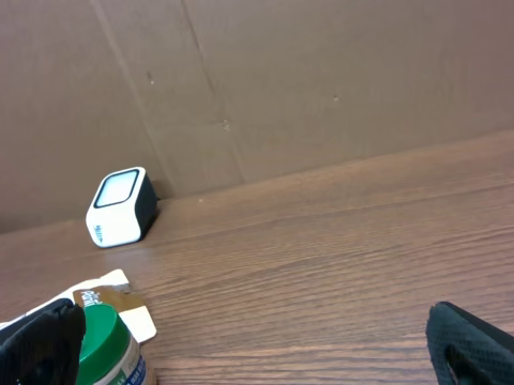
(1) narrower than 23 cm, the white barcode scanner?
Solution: yep
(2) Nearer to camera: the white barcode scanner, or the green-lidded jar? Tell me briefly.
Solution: The green-lidded jar, by the look of it.
